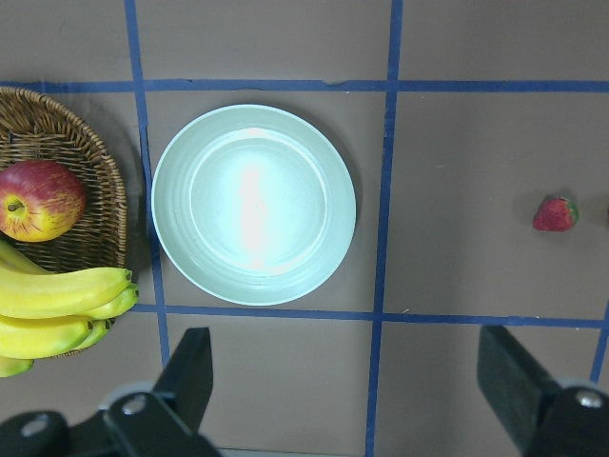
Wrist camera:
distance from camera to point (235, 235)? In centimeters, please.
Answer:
About 45.4cm
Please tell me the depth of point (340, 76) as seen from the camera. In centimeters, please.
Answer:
About 41.0cm
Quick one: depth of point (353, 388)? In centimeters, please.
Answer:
About 50.9cm
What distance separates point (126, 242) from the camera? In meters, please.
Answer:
About 0.473m
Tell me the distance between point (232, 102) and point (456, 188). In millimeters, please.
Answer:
About 231mm
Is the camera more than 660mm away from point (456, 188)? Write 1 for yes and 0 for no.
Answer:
0
